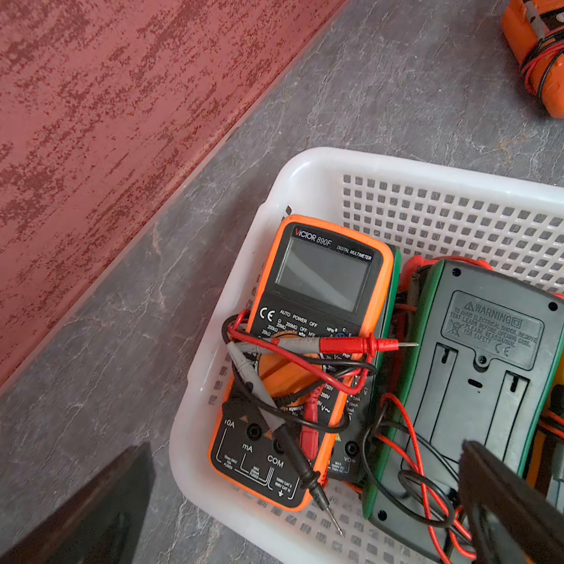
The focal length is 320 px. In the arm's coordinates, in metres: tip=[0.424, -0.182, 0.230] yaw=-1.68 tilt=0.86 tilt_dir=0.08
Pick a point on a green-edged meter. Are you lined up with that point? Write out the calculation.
Green-edged meter: at (486, 371)
Where the gripper would land, going straight down: (340, 435)
Gap right in the picture ≈ 0.092 m
Gap up in the picture ≈ 0.034 m
Picture right, in the arm's axes = (cos(yaw), sin(yaw)) = (cos(-1.68), sin(-1.68)) = (-0.109, -0.994)
Picture up, in the arm's axes = (-sin(yaw), cos(yaw)) = (0.994, -0.109)
Move = gap right · picture right + gap up · picture up = 0.092 · (-0.109, -0.994) + 0.034 · (0.994, -0.109) = (0.024, -0.095) m
Target = tip + move = (0.424, -0.182) + (0.024, -0.095) = (0.448, -0.277) m
Length of the move = √(0.024² + (-0.095)²) = 0.098 m
Lined up (within 0.02 m)? 0.098 ≥ 0.02, so no
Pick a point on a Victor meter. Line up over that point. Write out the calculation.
Victor meter: at (324, 312)
Where the gripper would land, going straight down: (340, 435)
Gap right in the picture ≈ -0.005 m
Gap up in the picture ≈ 0.067 m
Picture right, in the arm's axes = (cos(yaw), sin(yaw)) = (cos(-1.68), sin(-1.68)) = (-0.109, -0.994)
Picture up, in the arm's axes = (-sin(yaw), cos(yaw)) = (0.994, -0.109)
Move = gap right · picture right + gap up · picture up = -0.005 · (-0.109, -0.994) + 0.067 · (0.994, -0.109) = (0.067, -0.002) m
Target = tip + move = (0.424, -0.182) + (0.067, -0.002) = (0.491, -0.184) m
Length of the move = √(0.067² + (-0.002)²) = 0.067 m
Lined up before the move (within 0.02 m)? 0.067 ≥ 0.02, so no
